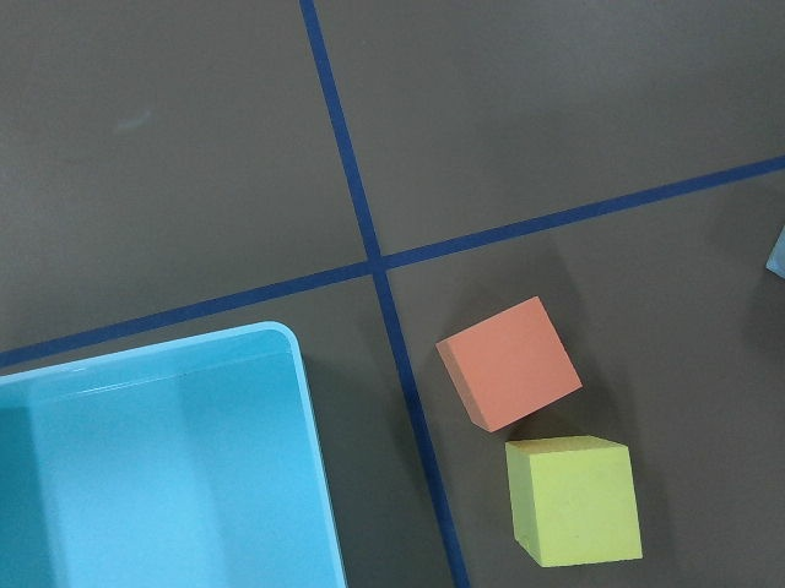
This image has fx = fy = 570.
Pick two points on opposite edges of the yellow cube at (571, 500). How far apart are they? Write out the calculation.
Actual size ~ 8.1 cm
Endpoints: (510, 506), (635, 494)
Size in pixels = sqrt((635 - 510)**2 + (506 - 494)**2) = 126 px
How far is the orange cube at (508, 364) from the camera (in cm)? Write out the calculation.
Actual size ~ 6.1 cm
Endpoints: (486, 319), (532, 411)
Size in pixels = sqrt((532 - 486)**2 + (411 - 319)**2) = 103 px
Depth = focal length * actual size / size in pixels = 570 * 6.1 / 103 = 33.8 cm
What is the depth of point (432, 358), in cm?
39.6
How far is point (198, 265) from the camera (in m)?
0.40
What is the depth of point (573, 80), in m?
0.42
